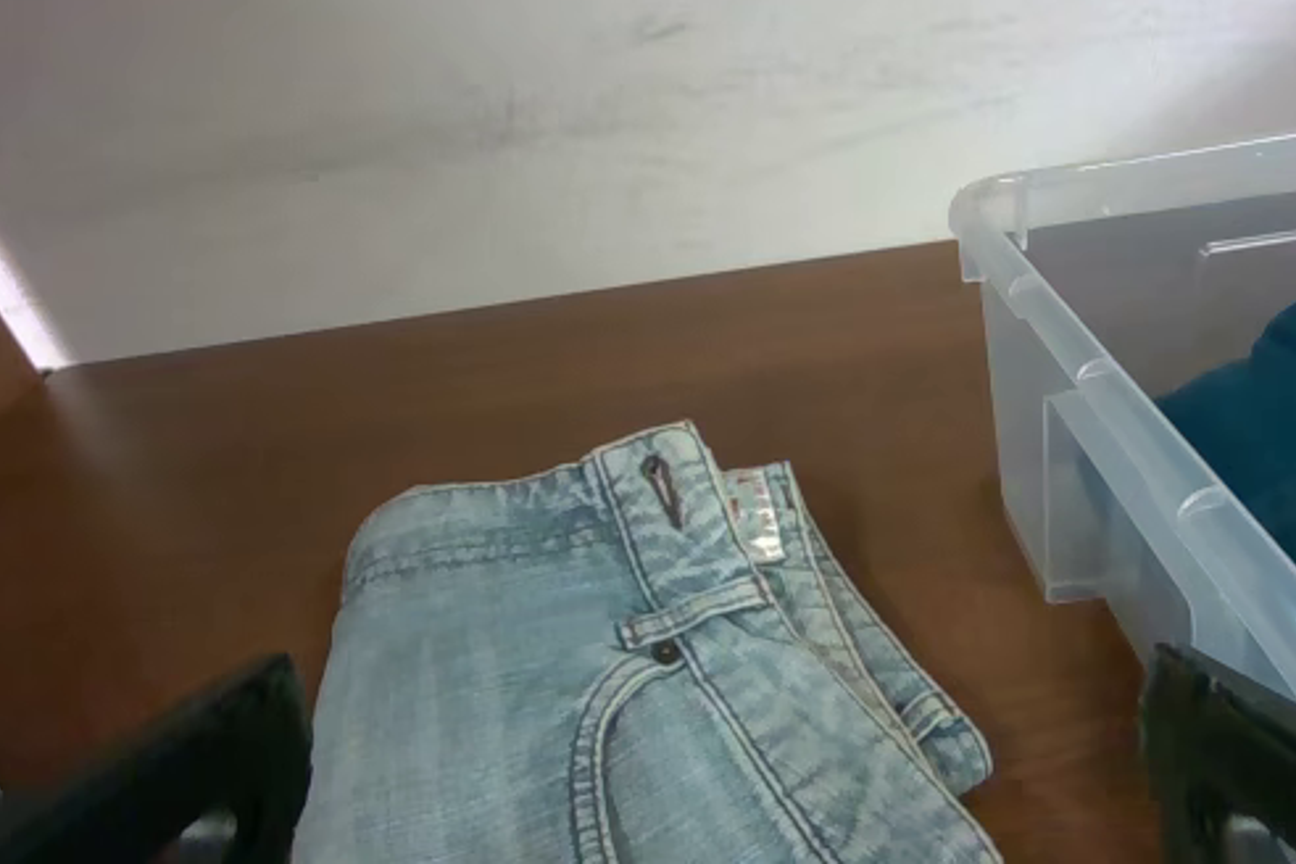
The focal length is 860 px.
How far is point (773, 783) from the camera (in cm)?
23.5
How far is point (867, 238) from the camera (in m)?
0.61
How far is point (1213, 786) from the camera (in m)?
0.08
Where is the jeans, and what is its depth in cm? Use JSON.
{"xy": [649, 680], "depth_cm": 26.7}
